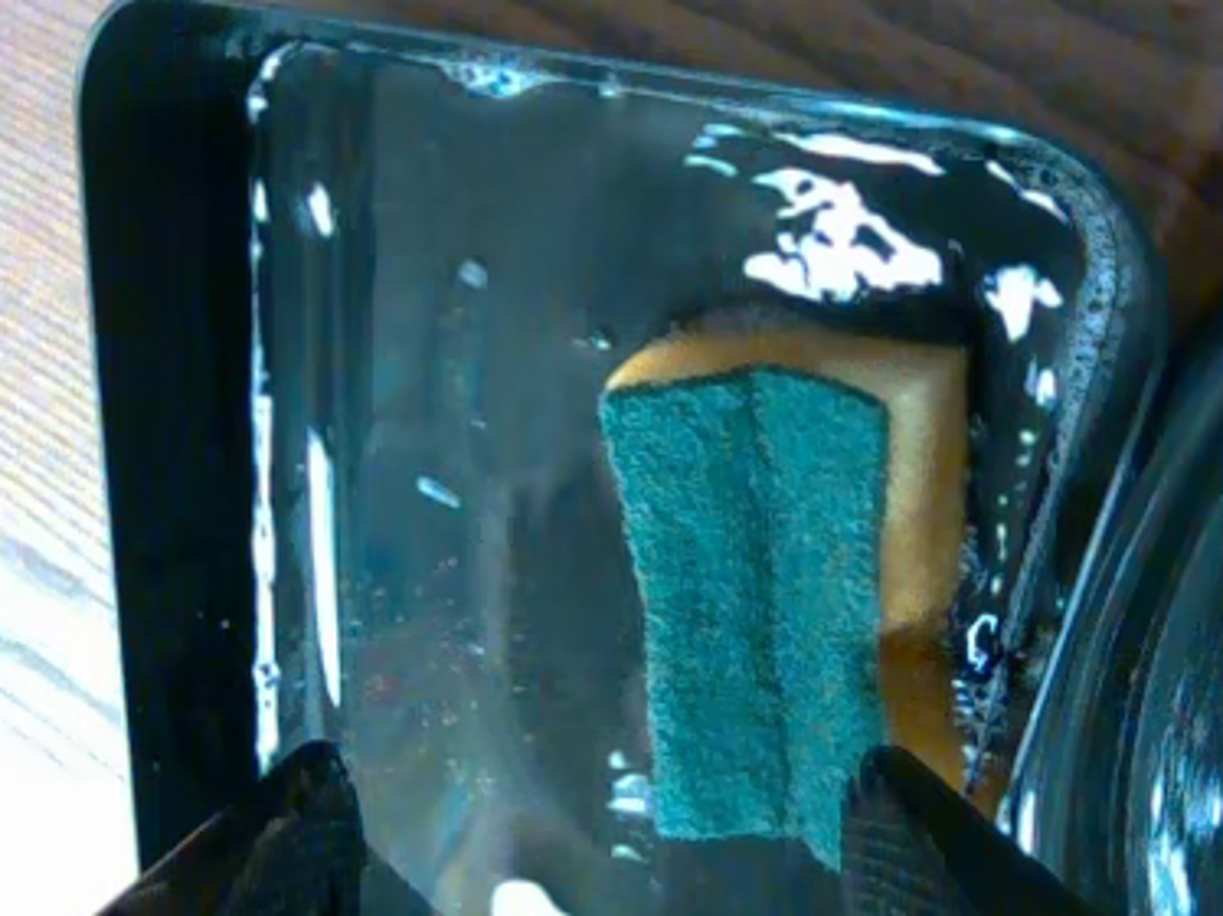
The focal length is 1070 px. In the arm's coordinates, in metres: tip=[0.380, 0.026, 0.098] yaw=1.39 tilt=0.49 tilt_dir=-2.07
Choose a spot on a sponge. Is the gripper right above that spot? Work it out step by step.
Sponge: pixel (783, 430)
Spot straight below the gripper: (821, 519)
Gap right in the picture: about -0.007 m
Gap up in the picture: about 0.012 m
Picture right, in the arm's axes = (cos(yaw), sin(yaw)) = (cos(1.39), sin(1.39)) = (0.180, 0.984)
Picture up, in the arm's axes = (-sin(yaw), cos(yaw)) = (-0.984, 0.180)
Move = gap right * picture right + gap up * picture up = -0.007 * (0.180, 0.984) + 0.012 * (-0.984, 0.180) = (-0.013, -0.005) m
New position = tip + move = (0.380, 0.026) + (-0.013, -0.005) = (0.367, 0.021) m
Distance to move = sqrt((-0.013)^2 + (-0.005)^2) = 0.014 m
Lined up (within 0.02 m)? 0.014 < 0.02, so yes
